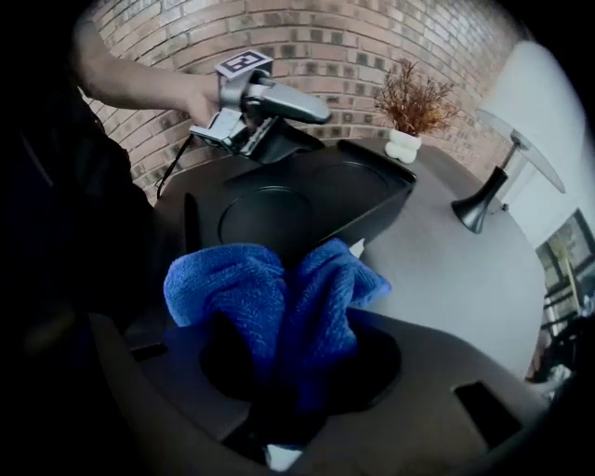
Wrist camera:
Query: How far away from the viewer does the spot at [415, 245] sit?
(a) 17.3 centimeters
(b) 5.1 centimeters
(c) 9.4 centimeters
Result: (a) 17.3 centimeters
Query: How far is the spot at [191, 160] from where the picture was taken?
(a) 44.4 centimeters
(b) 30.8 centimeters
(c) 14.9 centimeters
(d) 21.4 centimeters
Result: (a) 44.4 centimeters
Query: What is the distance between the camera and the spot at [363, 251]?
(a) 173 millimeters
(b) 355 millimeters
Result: (a) 173 millimeters
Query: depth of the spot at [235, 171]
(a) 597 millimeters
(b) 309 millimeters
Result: (b) 309 millimeters
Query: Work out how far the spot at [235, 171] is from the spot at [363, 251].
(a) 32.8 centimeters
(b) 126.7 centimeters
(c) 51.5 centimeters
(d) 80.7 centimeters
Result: (a) 32.8 centimeters
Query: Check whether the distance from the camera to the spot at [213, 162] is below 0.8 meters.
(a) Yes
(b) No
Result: (a) Yes
